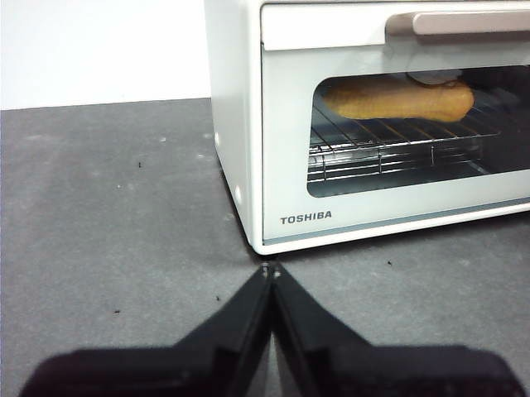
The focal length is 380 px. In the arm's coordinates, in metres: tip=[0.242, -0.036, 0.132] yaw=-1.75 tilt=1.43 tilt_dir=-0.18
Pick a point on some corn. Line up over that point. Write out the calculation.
Corn: pixel (397, 98)
Spot straight below the gripper: below the image
Gap right in the image ≈ 0.111 m
Gap up in the image ≈ 0.240 m
Image right, in the arm's axes = (cos(yaw), sin(yaw)) = (cos(-1.75), sin(-1.75)) = (-0.178, -0.984)
Image up, in the arm's axes = (-sin(yaw), cos(yaw)) = (0.984, -0.178)
Move = gap right * image right + gap up * image up = 0.111 * (-0.178, -0.984) + 0.240 * (0.984, -0.178) = (0.216, -0.152) m
Target = tip + move = (0.242, -0.036) + (0.216, -0.152) = (0.458, -0.188) m
Length of the move = sqrt(0.216^2 + (-0.152)^2) = 0.264 m
Lined up before the move (within 0.02 m)? 0.264 >= 0.02, so no
